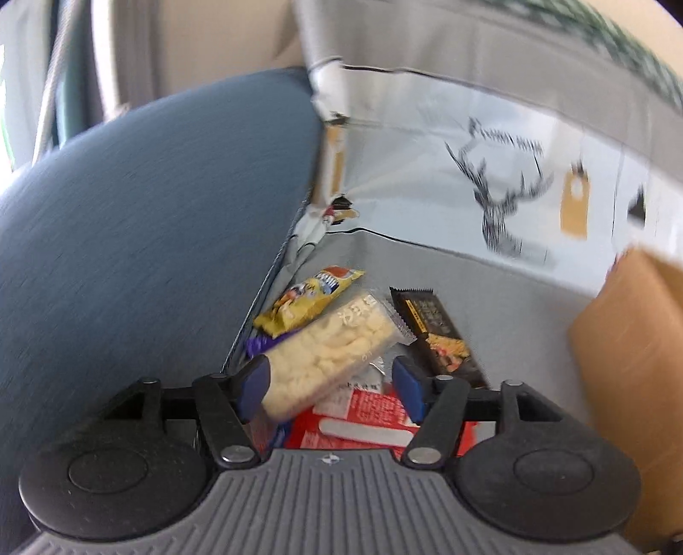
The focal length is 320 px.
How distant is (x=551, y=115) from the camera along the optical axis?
1.205 feet

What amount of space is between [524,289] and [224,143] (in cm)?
34.9

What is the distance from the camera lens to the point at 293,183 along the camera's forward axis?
11.49 inches

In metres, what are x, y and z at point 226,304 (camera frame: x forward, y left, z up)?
(0.180, 0.063, -0.011)

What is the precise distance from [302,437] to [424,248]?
0.263m

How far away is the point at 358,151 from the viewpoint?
0.445m

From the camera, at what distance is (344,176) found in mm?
438

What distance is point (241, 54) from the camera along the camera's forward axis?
55.7 cm

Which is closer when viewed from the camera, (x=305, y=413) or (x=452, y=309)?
(x=305, y=413)

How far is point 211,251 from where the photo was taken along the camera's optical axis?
16.1 centimetres

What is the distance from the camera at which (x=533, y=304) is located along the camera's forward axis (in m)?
0.315

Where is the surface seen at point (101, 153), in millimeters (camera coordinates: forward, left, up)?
(129, 127, 72)

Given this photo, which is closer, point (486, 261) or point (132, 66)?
point (486, 261)

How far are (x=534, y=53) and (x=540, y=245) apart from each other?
0.320m

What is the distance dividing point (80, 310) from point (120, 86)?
69.1cm

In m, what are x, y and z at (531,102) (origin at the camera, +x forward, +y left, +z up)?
(0.368, -0.315, 0.290)

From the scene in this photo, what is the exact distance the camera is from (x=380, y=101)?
409 millimetres

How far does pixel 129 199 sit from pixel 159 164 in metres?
0.035

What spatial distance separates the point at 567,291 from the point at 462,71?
13.82 inches

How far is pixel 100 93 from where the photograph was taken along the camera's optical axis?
37.6cm

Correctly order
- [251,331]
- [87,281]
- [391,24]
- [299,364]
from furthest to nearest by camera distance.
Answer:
[391,24] → [251,331] → [299,364] → [87,281]

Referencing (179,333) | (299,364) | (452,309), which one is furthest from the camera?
(452,309)

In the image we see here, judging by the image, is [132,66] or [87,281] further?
[132,66]
